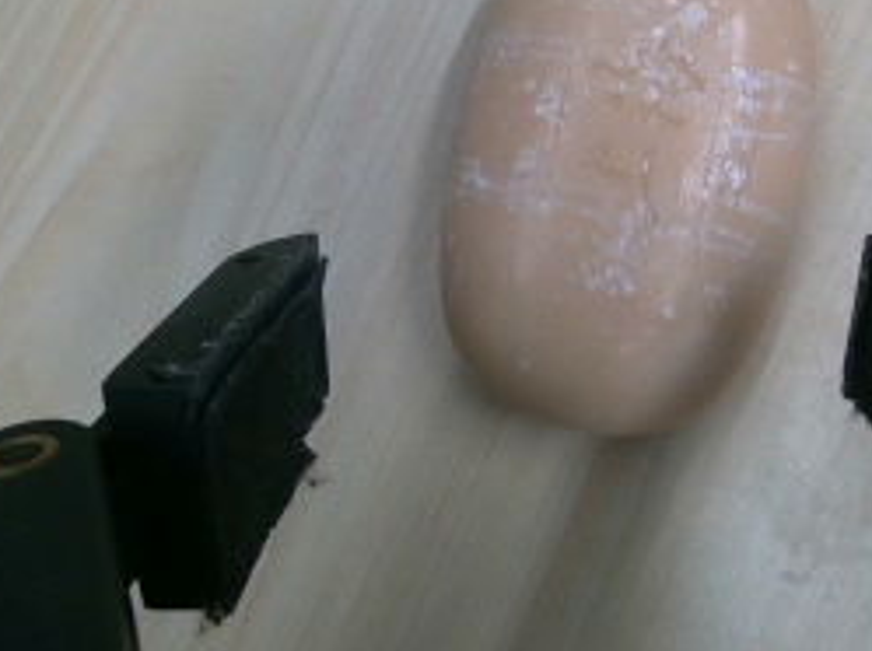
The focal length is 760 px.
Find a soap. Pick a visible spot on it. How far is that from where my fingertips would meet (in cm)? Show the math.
Where the fingertips would meet: at (586, 285), depth ≈ 11.4 cm
Soap: at (621, 190), depth ≈ 11.5 cm
Ahead = object depth − fingertip depth = 11.5 − 11.4 = 0.1 cm
Right of the fingertips ≈ 0.5 cm
Down from the fingertips ≈ -1.4 cm
Total distance = √(ahead² + right² + down²) = √(0.1² + 0.5² + (-1.4)²) = 1.5 cm
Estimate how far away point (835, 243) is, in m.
0.140
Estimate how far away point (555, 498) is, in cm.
13.8
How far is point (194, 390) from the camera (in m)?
0.065
